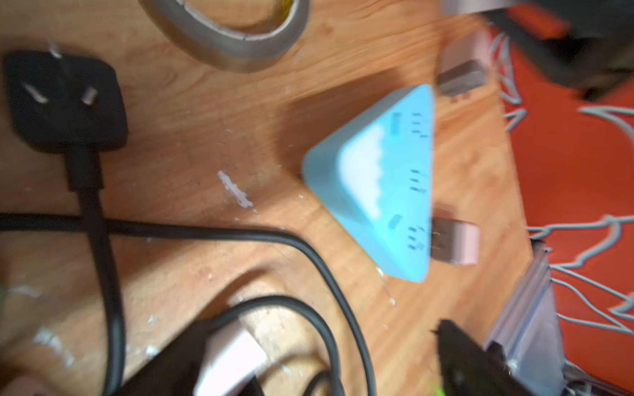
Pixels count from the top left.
sensor-to-point x=225, y=253 distance ... 145 millimetres.
point x=174, y=93 z distance from camera ... 129 millimetres.
point x=483, y=199 camera range ... 314 millimetres.
point x=366, y=347 camera distance ... 189 millimetres.
